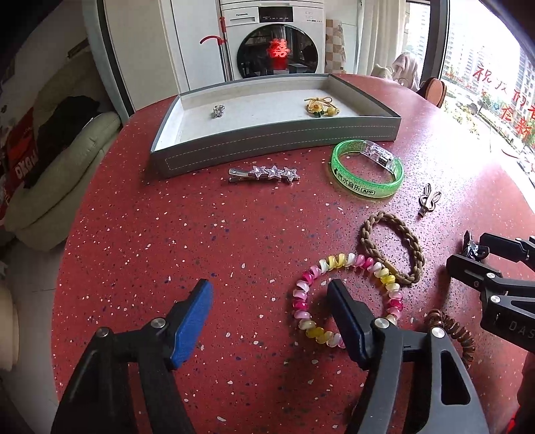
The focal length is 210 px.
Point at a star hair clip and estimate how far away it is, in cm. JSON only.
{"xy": [260, 172], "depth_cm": 17.4}
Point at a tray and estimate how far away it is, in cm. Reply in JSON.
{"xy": [266, 118], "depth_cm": 24.5}
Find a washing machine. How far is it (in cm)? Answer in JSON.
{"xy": [274, 51], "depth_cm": 86.8}
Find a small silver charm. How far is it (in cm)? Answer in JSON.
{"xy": [218, 110], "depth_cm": 26.2}
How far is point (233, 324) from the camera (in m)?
0.114
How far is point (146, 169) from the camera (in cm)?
21.5
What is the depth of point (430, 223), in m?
0.143
